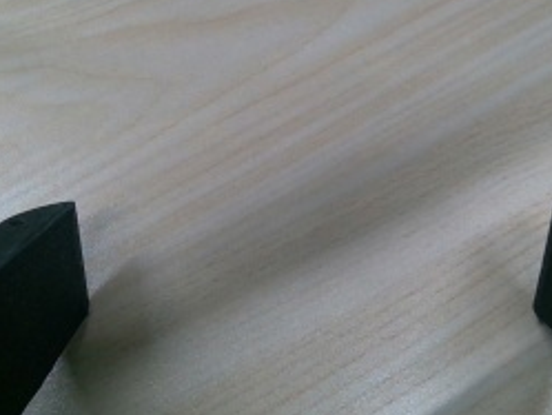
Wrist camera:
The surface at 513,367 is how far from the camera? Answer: 11.5 centimetres
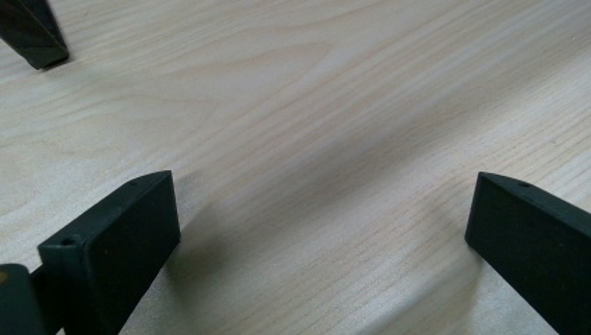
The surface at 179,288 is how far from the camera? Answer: 12.7 centimetres
